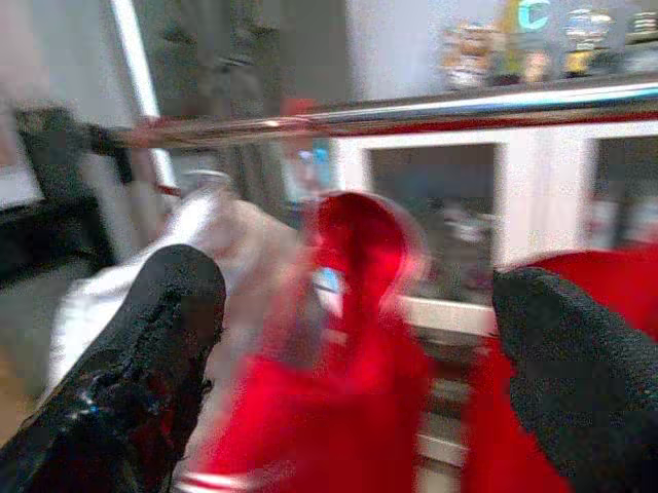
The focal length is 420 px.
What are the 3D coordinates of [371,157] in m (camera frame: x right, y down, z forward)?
(0.080, -0.159, 0.788)

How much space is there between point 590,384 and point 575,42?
39.07 inches

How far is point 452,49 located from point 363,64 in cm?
24.4

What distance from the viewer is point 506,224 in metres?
0.711

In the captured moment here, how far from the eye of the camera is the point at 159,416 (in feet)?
0.214

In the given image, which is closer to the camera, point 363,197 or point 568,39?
point 363,197

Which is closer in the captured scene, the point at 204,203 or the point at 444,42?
the point at 204,203

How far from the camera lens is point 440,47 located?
97.9 centimetres

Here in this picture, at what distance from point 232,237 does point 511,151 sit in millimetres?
496

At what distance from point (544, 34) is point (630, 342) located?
1003 mm

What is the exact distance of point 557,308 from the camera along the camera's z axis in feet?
0.261

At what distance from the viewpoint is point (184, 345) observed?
75mm

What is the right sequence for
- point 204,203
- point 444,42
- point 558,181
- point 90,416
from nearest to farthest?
point 90,416, point 204,203, point 558,181, point 444,42

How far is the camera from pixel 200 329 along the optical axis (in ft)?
0.272

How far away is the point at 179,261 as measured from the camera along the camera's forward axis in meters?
0.092

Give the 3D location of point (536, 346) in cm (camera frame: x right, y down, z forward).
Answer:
(4.2, 2.1, 8.5)

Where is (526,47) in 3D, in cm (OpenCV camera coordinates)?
(42.2, -41.5, 88.6)

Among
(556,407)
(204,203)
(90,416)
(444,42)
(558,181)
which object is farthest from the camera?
(444,42)

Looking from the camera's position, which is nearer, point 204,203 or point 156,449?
point 156,449

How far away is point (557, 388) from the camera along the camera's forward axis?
0.077 meters

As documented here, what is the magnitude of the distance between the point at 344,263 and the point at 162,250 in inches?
10.02

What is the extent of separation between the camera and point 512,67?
0.905 meters
